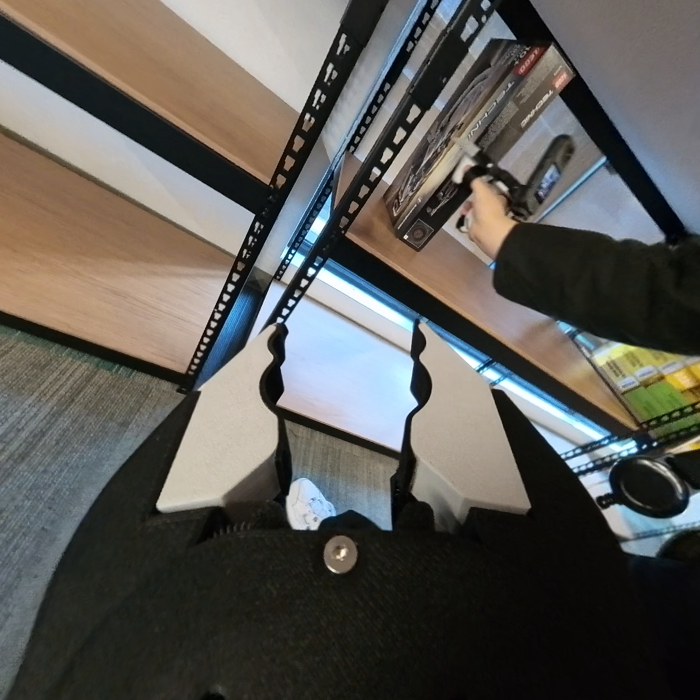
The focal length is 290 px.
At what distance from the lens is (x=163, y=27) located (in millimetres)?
623

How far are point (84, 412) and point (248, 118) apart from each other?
76.0 cm

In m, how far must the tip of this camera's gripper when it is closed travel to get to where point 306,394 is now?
0.888

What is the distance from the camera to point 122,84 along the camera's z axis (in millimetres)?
389

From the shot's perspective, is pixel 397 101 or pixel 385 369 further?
pixel 385 369

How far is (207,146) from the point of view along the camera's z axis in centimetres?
43.5

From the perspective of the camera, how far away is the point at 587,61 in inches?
29.31

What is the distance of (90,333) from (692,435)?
182.7 cm

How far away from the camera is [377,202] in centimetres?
79.7

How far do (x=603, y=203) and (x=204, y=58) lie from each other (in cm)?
138.0

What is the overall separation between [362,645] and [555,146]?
2.102 ft

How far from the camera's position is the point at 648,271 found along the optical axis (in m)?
0.333

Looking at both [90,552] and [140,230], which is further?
[140,230]

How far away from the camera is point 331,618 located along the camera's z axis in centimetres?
4.3

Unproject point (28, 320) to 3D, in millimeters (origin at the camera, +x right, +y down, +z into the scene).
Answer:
(-737, -67, 674)

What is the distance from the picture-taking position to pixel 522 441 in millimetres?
74

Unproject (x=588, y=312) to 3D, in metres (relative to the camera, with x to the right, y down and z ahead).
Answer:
(0.305, -0.048, 0.375)

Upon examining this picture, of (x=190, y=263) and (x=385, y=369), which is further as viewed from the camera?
(x=385, y=369)

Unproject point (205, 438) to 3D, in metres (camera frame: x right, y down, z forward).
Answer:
(-0.037, 0.023, 0.076)

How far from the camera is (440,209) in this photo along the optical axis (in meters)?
0.646

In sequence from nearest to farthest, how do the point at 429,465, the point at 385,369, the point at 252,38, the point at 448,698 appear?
the point at 448,698, the point at 429,465, the point at 252,38, the point at 385,369

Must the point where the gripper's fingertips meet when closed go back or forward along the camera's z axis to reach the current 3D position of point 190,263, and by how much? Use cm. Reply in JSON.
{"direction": "forward", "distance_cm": 90.6}

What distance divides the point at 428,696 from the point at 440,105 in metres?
1.185

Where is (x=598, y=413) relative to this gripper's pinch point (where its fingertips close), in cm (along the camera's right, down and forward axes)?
(76.4, 21.1, 75.0)

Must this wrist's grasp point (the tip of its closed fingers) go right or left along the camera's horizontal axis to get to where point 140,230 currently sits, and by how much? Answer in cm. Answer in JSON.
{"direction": "left", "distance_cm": 72.2}

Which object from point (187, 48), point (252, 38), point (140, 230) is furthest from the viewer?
point (140, 230)

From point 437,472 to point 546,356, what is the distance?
97.4 cm
